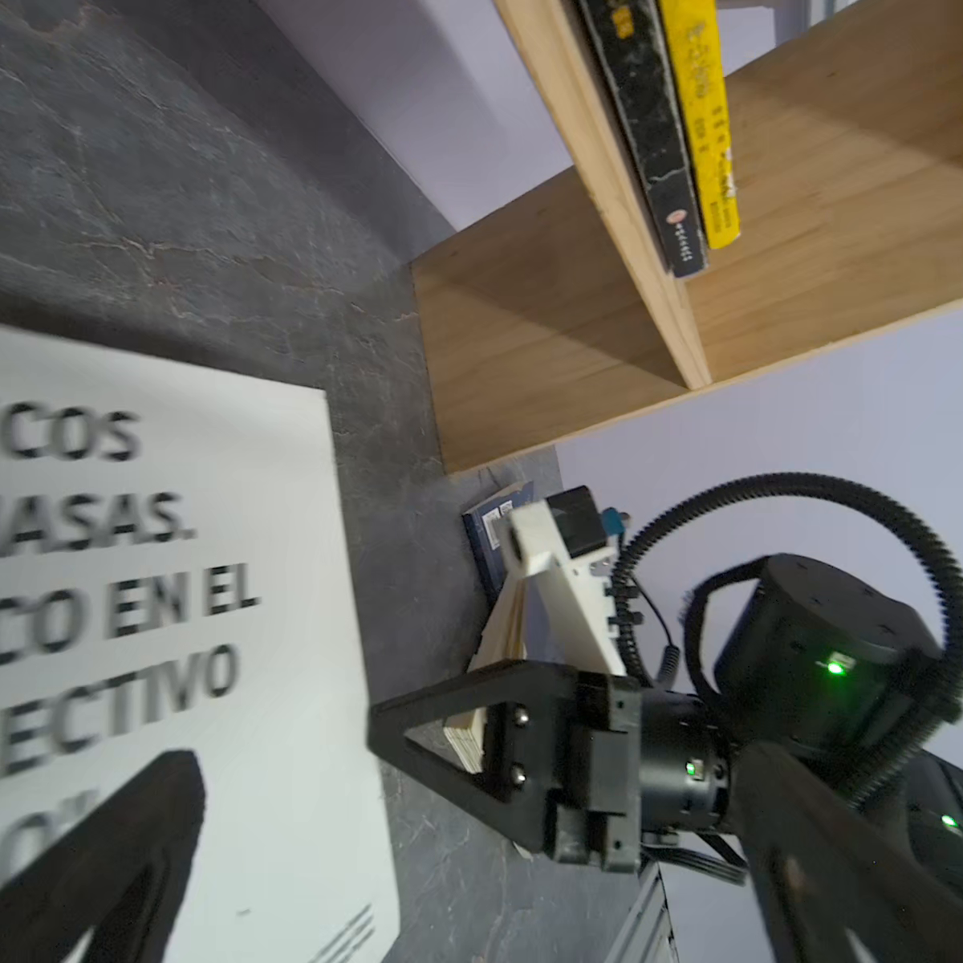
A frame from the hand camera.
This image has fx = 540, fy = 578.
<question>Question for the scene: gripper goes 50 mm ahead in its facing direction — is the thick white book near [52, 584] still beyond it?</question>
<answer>yes</answer>
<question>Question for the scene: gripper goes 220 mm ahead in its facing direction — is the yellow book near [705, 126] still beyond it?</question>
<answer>no</answer>
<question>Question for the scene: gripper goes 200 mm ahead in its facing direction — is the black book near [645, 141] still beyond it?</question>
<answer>no</answer>
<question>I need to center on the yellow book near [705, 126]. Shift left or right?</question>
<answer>For the yellow book near [705, 126], it's right.</answer>
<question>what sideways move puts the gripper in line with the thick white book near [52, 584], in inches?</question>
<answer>It's 4.8 in to the left.</answer>
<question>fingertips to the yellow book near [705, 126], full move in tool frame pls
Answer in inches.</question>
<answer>It's 2.9 in to the right, 4.0 in up and 4.7 in forward in the gripper's frame.</answer>
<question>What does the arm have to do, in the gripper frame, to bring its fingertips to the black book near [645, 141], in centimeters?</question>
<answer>In the end effector's own frame, reaching the black book near [645, 141] takes a move of 5.4 cm to the right, 9.8 cm up and 11.1 cm forward.</answer>
